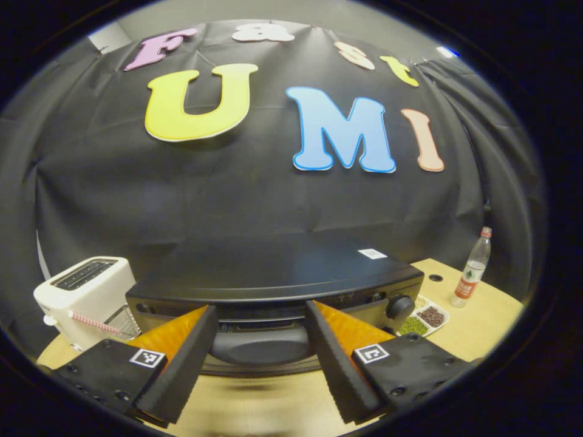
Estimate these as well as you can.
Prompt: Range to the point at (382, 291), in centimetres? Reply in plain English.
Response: The depth of the point at (382, 291) is 18 centimetres.

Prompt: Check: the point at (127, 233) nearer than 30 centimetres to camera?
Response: no

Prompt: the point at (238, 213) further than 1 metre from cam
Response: no

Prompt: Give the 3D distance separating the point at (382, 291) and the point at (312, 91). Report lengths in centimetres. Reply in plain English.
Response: Going straight from the point at (382, 291) to the point at (312, 91) covers 63 centimetres.

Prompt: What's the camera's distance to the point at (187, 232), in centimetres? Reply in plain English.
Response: The point at (187, 232) sits 44 centimetres from the camera.

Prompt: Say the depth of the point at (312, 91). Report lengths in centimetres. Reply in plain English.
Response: Looking through the camera, the point at (312, 91) is about 50 centimetres away.

